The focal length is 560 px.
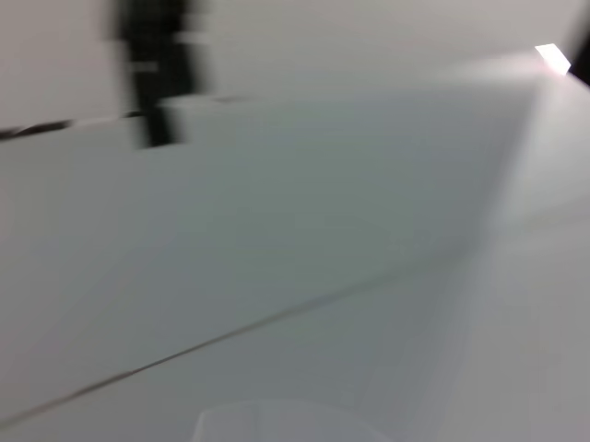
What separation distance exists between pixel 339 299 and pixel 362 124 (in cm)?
32.3

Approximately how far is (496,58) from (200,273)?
24.98 inches

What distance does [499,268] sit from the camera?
2.106 feet

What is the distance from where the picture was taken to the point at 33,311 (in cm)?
57.1

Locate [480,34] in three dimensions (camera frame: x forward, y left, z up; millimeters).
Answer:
(917, -292, 306)

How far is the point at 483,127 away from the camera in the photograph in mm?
835

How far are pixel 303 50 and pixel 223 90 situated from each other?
13.2cm

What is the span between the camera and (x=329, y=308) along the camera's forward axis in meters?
0.593

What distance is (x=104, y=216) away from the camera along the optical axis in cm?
66.5

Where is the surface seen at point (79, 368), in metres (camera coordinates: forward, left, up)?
(0.532, 0.209, -0.138)

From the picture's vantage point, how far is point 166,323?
0.569 m

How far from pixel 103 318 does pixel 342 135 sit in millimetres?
413

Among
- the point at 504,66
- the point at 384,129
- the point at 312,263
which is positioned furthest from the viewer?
the point at 504,66

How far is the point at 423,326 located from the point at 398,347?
39 millimetres

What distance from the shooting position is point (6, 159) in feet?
2.362

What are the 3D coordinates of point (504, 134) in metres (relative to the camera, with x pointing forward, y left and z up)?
(0.824, -0.298, 0.128)

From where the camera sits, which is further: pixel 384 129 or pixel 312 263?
pixel 384 129

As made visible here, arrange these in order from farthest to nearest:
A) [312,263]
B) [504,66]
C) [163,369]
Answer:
[504,66] > [312,263] > [163,369]

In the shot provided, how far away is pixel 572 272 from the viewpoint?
0.645m

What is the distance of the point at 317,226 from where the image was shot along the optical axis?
67.6 cm

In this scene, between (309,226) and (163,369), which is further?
(309,226)

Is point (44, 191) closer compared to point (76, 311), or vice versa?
point (76, 311)

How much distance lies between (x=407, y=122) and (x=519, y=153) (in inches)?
6.43
